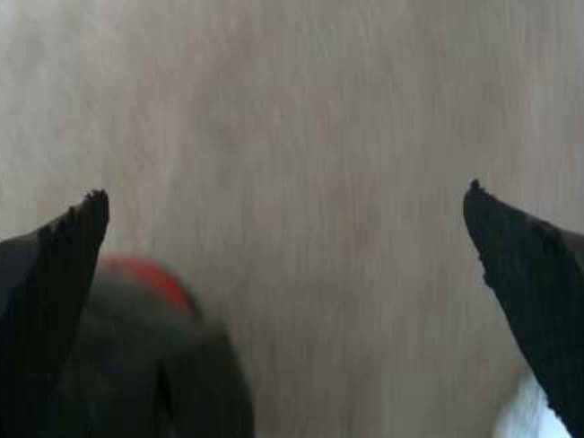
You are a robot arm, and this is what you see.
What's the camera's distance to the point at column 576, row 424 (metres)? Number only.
0.091

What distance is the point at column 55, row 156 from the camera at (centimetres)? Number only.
58.6

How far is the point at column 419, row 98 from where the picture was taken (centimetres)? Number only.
37.1

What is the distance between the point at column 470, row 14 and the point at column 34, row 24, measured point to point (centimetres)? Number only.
64.7

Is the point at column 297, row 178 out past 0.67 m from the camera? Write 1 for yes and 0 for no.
0

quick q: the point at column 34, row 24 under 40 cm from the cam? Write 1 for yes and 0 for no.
0

